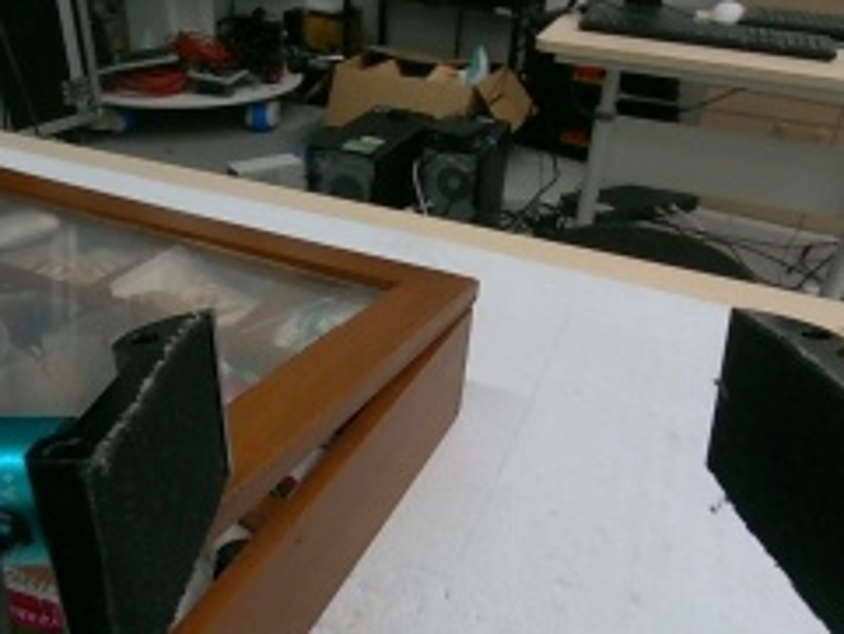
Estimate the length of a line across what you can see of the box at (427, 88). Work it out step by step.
Physical size ≈ 63.6 cm
Opposite edges: (335, 87), (524, 90)
Apparent size = sqrt((524 - 335)^2 + (90 - 87)^2) = 189 px
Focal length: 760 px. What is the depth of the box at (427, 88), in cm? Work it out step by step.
Depth = focal length * physical size / apparent size = 760 * 63.6 / 189 = 255.7 cm
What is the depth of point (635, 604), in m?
0.243
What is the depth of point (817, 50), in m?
1.251
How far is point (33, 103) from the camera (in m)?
2.394
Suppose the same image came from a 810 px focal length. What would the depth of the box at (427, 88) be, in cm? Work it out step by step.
Depth = focal length * physical size / apparent size = 810 * 63.6 / 189 = 272.6 cm
